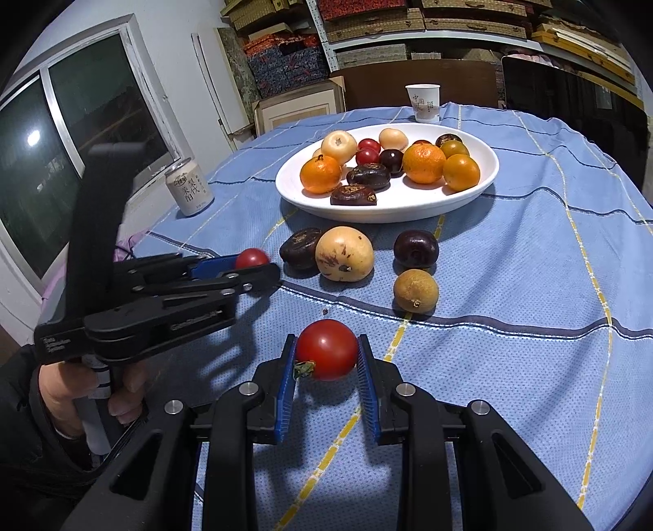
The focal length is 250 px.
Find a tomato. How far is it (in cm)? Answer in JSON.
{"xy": [327, 347], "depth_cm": 10.6}
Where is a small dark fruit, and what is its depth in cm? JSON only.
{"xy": [416, 249], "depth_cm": 16.6}
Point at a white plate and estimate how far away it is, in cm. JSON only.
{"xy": [423, 203], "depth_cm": 16.8}
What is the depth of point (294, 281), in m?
0.205
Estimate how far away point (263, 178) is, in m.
0.385
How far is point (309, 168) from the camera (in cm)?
25.2
